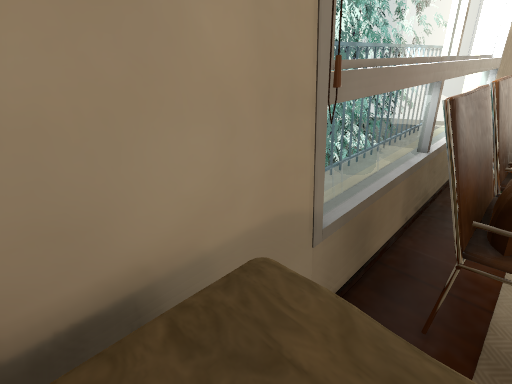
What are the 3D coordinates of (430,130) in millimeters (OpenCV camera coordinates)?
(886, -312, 1309)

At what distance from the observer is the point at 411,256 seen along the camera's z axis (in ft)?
3.903

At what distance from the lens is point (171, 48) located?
0.356m

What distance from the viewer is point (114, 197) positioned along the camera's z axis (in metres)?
0.356

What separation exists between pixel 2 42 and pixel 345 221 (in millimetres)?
860

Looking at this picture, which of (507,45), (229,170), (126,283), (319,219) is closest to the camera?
(126,283)

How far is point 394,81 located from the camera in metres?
0.840

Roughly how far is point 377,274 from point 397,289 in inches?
3.81

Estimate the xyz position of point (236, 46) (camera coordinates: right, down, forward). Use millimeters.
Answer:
(-32, -239, 423)

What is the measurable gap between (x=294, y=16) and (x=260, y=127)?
217 millimetres

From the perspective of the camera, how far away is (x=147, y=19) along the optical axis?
1.074 ft

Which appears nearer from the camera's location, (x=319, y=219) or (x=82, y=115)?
(x=82, y=115)

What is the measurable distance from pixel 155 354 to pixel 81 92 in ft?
0.956

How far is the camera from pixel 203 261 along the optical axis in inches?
19.51

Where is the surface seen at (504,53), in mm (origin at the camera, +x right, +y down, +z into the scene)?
(1967, -1096, 2041)

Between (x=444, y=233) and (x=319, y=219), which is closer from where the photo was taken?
(x=319, y=219)

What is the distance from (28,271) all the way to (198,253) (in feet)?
0.786

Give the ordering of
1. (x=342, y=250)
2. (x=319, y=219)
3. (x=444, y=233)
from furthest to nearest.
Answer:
(x=444, y=233)
(x=342, y=250)
(x=319, y=219)

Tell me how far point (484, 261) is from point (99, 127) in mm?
900

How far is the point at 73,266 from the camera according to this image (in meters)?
0.344

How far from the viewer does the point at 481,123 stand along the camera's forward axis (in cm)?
79.5

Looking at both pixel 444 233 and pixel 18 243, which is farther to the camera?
pixel 444 233

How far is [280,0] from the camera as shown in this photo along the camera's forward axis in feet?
1.502
